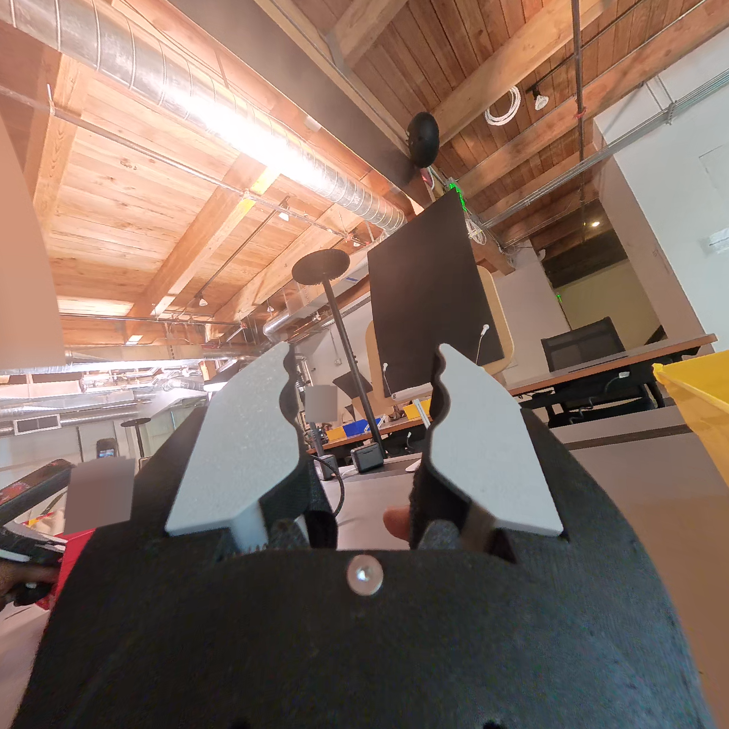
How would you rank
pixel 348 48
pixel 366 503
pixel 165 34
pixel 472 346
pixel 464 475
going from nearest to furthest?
1. pixel 464 475
2. pixel 366 503
3. pixel 472 346
4. pixel 165 34
5. pixel 348 48

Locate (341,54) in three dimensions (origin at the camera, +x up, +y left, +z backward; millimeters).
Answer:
(2134, 158, -2102)

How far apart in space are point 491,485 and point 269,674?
2.05 inches

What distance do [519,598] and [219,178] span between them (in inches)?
147.64

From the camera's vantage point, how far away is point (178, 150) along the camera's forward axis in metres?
2.595

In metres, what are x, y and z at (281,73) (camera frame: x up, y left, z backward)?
(1.729, 0.492, -1.815)

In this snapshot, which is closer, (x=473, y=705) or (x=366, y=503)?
(x=473, y=705)

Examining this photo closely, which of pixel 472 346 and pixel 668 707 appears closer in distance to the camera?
pixel 668 707

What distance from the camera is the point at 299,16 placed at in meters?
1.931

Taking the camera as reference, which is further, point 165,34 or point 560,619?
point 165,34

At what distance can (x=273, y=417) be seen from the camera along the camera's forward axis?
0.284 ft

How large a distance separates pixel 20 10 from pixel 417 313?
188.3 cm

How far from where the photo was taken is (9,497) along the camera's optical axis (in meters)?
0.355

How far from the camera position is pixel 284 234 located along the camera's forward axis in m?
4.095

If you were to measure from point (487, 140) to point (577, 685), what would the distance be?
4.673 m

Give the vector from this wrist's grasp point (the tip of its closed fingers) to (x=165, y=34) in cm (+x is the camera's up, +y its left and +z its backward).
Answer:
(198.4, 120.3, -170.3)

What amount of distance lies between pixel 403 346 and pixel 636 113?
5.028 m

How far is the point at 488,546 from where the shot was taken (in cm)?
6.4

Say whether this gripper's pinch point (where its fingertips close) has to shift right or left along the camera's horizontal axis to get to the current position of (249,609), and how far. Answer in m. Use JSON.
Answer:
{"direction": "left", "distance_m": 0.017}

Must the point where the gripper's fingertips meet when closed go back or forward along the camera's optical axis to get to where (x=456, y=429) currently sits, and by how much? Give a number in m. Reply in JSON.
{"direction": "back", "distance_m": 0.061}

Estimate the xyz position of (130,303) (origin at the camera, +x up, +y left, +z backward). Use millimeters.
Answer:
(893, 3446, -4510)

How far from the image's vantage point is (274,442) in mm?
79

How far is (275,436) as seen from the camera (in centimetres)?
8.0

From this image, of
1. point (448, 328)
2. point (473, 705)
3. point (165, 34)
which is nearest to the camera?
point (473, 705)

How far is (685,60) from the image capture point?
3143 millimetres

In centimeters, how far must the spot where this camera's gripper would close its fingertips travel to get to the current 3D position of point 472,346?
50.5

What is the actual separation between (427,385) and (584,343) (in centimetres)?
208.0
